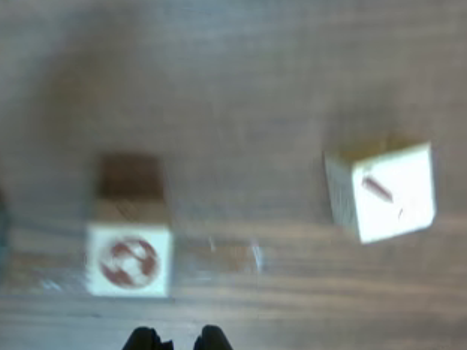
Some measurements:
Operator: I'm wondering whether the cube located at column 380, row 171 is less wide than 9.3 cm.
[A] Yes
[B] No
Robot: [A] Yes
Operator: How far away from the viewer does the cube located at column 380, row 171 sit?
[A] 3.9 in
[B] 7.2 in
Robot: [B] 7.2 in
